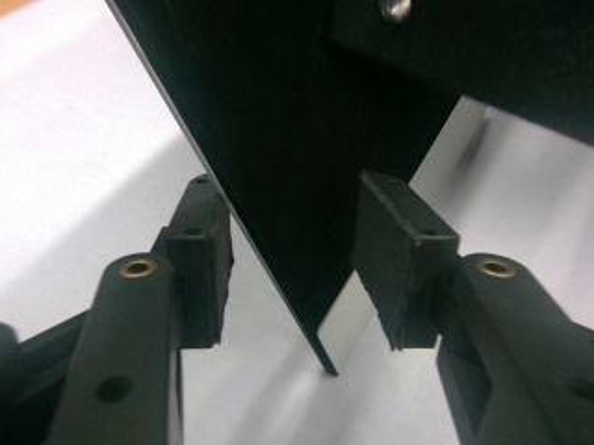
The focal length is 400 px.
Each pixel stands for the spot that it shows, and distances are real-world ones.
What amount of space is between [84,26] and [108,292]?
0.836ft

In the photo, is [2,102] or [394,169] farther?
[2,102]

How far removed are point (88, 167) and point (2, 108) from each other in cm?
7.4

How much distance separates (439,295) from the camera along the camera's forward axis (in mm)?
80

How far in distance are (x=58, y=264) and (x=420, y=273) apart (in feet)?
0.444

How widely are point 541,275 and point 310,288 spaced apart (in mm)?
96

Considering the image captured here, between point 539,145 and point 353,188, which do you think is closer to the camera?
point 353,188

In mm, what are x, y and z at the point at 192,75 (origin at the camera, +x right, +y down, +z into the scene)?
(-21, -29, 77)

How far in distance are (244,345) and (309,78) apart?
8.7cm

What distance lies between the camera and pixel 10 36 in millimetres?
245

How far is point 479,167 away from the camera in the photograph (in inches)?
7.32

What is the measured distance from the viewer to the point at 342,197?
0.358 ft

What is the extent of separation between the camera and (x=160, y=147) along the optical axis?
0.188m

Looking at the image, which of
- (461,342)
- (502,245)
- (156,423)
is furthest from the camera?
(502,245)

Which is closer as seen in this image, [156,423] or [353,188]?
[156,423]

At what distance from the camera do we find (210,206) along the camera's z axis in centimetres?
8.9

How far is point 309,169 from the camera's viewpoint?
0.100 meters

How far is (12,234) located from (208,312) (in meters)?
0.126

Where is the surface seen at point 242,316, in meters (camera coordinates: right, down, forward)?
(-0.019, 0.033, 0.140)

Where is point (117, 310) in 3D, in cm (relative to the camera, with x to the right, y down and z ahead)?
(-2.8, 1.4, 6.1)

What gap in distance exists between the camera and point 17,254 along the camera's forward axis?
151mm

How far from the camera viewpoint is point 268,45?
0.089 metres

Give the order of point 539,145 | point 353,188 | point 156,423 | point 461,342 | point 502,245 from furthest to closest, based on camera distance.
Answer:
point 539,145 → point 502,245 → point 353,188 → point 461,342 → point 156,423
